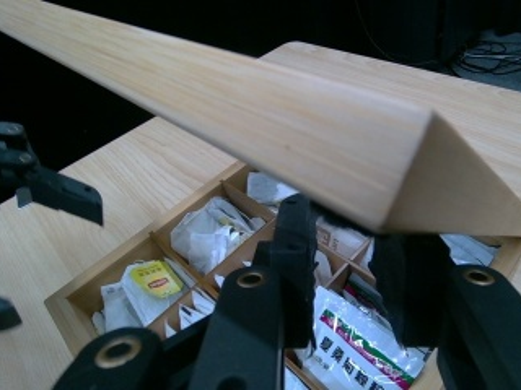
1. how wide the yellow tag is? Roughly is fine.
2 centimetres
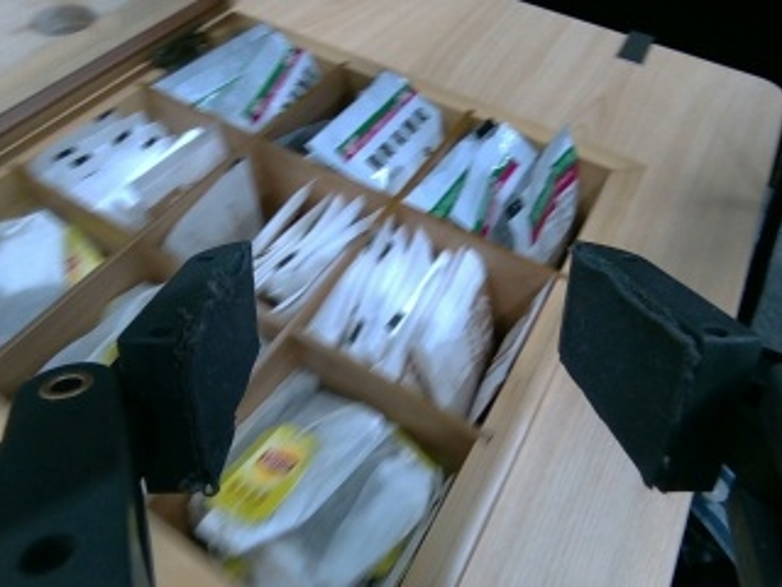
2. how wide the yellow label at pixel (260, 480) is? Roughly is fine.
3 centimetres
